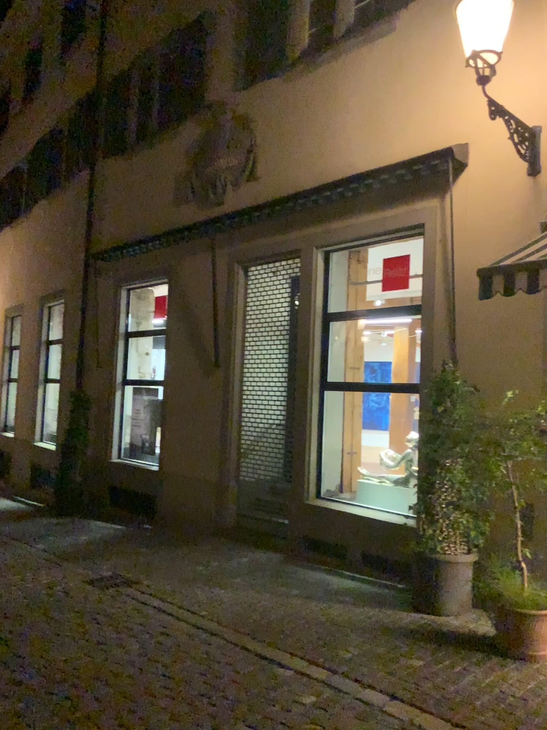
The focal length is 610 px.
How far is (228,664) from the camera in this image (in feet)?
13.5

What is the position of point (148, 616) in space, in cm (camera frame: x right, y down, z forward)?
(-100, 208, 487)

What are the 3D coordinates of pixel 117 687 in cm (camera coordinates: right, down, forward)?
(-96, 204, 374)

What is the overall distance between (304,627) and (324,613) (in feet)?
1.01

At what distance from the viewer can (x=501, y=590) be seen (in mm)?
4324

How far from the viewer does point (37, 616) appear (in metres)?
4.72

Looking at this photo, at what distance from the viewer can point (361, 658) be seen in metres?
4.20

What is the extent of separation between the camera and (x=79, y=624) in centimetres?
462

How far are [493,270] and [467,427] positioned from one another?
1140 mm

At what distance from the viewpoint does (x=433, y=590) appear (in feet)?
15.6

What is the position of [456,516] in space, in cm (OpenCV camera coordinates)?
(140, 121, 462)

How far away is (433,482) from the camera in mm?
4922

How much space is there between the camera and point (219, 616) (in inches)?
194

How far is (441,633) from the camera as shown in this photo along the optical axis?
14.7ft
